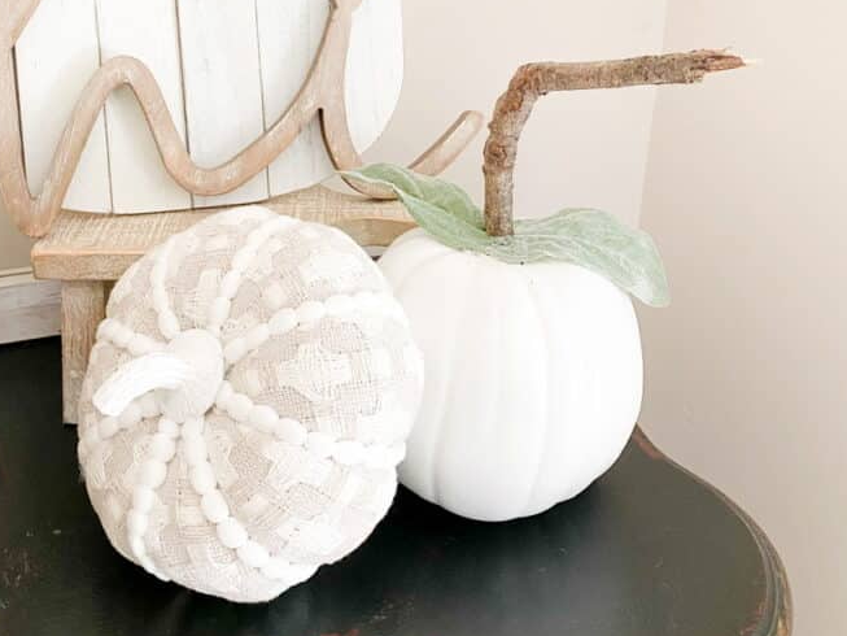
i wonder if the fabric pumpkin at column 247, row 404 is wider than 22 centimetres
No

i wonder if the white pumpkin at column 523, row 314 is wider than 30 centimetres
No

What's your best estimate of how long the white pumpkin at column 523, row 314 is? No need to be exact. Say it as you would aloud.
Twenty-six centimetres

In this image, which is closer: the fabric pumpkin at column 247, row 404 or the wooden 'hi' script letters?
The fabric pumpkin

